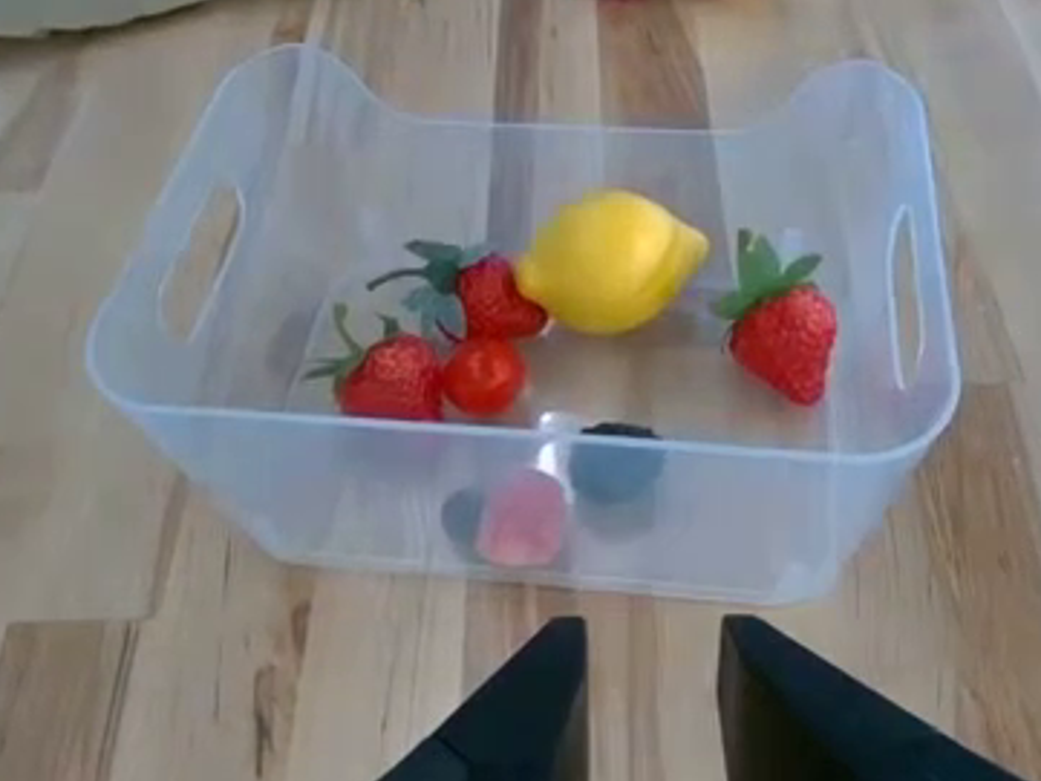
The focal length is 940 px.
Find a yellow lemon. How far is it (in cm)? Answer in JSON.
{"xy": [612, 263], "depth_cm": 27.6}
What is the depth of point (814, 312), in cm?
28.3
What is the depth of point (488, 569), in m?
0.27
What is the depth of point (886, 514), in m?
0.28
